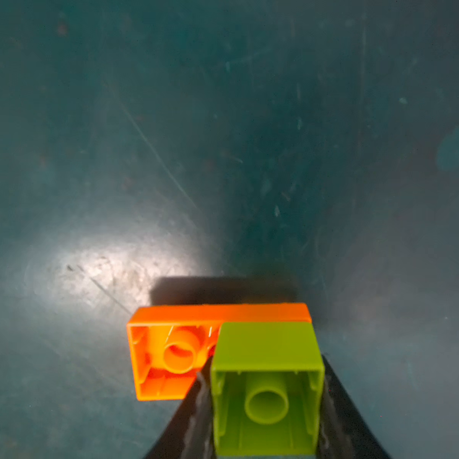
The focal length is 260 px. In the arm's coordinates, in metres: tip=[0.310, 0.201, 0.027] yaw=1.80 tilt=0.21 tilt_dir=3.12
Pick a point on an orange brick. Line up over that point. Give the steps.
Orange brick: at (172, 354)
Spot straight below the gripper: (262, 370)
Error right in the image ~ -0.034 m
Error up in the image ~ 0.003 m
Image right, in the arm's axes = (cos(yaw), sin(yaw)) = (cos(1.80), sin(1.80)) = (-0.227, 0.974)
Image up, in the arm's axes = (-sin(yaw), cos(yaw)) = (-0.974, -0.227)
Move = error right * image right + error up * image up = -0.034 * (-0.227, 0.974) + 0.003 * (-0.974, -0.227) = (0.005, -0.034) m
Target = tip + move = (0.310, 0.201) + (0.005, -0.034) = (0.315, 0.167) m
Length of the move = sqrt(0.005**2 + (-0.034)**2) = 0.034 m
Lined up before the move (within 0.02 m)? 0.034 >= 0.02, so no
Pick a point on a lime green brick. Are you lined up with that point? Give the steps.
Lime green brick: at (266, 345)
Spot straight below the gripper: (262, 370)
Error right in the image ~ 0.000 m
Error up in the image ~ 0.018 m
Image right, in the arm's axes = (cos(yaw), sin(yaw)) = (cos(1.80), sin(1.80)) = (-0.227, 0.974)
Image up, in the arm's axes = (-sin(yaw), cos(yaw)) = (-0.974, -0.227)
Move = error right * image right + error up * image up = 0.000 * (-0.227, 0.974) + 0.018 * (-0.974, -0.227) = (-0.018, -0.004) m
Target = tip + move = (0.310, 0.201) + (-0.018, -0.004) = (0.292, 0.197) m
Length of the move = sqrt((-0.018)**2 + (-0.004)**2) = 0.018 m
Lined up (within 0.02 m)? 0.018 < 0.02, so yes
